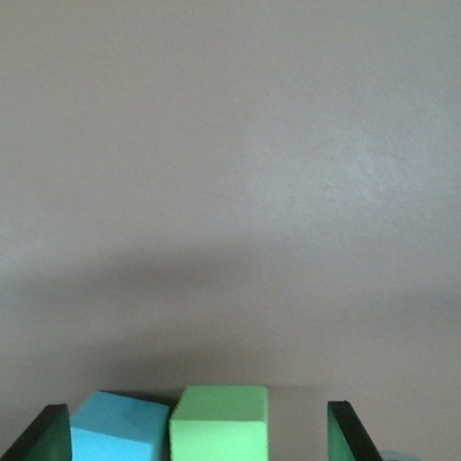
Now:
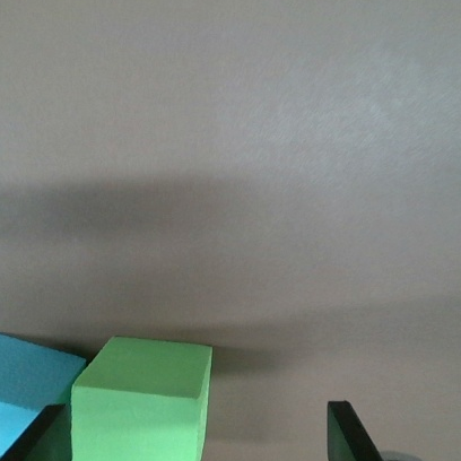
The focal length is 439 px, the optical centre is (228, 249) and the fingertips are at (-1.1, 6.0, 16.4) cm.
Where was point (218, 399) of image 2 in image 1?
[277, 427]
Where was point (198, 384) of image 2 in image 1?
[262, 412]
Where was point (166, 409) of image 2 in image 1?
[239, 432]
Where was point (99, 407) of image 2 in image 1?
[190, 435]
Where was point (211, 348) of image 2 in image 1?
[266, 388]
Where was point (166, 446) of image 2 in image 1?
out of view
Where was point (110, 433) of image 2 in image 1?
[199, 456]
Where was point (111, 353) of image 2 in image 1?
[192, 396]
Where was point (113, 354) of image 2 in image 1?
[193, 396]
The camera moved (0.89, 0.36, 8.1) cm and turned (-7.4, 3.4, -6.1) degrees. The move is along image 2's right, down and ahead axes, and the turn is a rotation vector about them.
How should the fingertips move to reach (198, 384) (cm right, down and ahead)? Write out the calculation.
Same point in image 1: (262, 412)
Lens distortion: small
With the camera's turn undone = (262, 412) rotated by (7.4, -3.4, 6.1) degrees = (221, 351)
Parallax in y = 351 - 384 = -33 px
Pixels from centre = 351 - 249 = 102 px
Depth = (focal length * move down - pixels from centre * move ahead) / parallax = (439 * 0.36 - 102 * 8.1) / (-33) = (158.04 - 826.2) / (-33) = -668.16 / (-33) = 20.2 cm
Right of the camera = (x - centre x) * depth / focal length = (198 - 228) * 20.2 / 439 = -1.4 cm
Down from the camera = (y - centre y) * depth / focal length = (384 - 249) * 20.2 / 439 = 6.2 cm
Offset = (right, down, depth) - fingertips = (-1.4, 6.2, 20.2) - (-1.1, 6.0, 16.4) = (-0.3, 0.2, 3.8) cm
Would the fingertips close on that exact spot? no
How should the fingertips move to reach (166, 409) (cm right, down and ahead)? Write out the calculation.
Same point in image 1: (239, 432)
Lens distortion: small
With the camera's turn undone = (239, 432) rotated by (7.4, -3.4, 6.1) degrees = (197, 368)
Parallax in y = 368 - 409 = -41 px
Pixels from centre = 368 - 249 = 119 px
Depth = (focal length * move down - pixels from centre * move ahead) / parallax = (439 * 0.36 - 119 * 8.1) / (-41) = (158.04 - 963.9) / (-41) = -805.86 / (-41) = 19.7 cm
Right of the camera = (x - centre x) * depth / focal length = (166 - 228) * 19.7 / 439 = -2.8 cm
Down from the camera = (y - centre y) * depth / focal length = (409 - 249) * 19.7 / 439 = 7.2 cm
Offset = (right, down, depth) - fingertips = (-2.8, 7.2, 19.7) - (-1.1, 6.0, 16.4) = (-1.7, 1.2, 3.3) cm
Would the fingertips close on that exact spot? no
